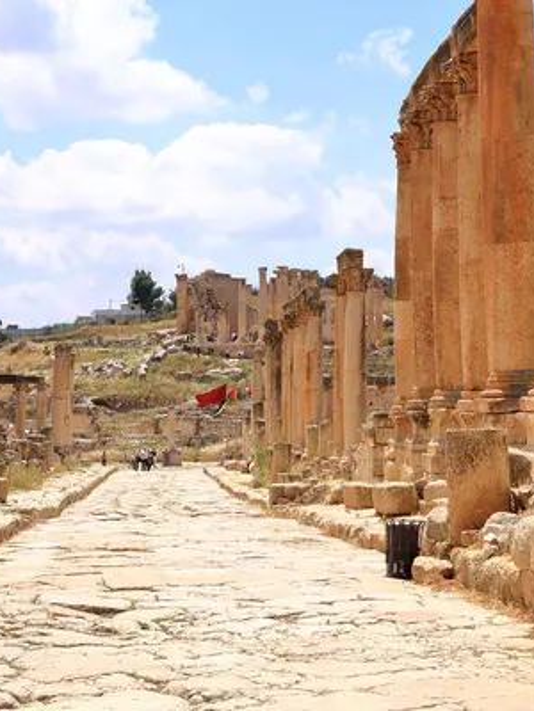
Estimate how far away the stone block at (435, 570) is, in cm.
1197.7
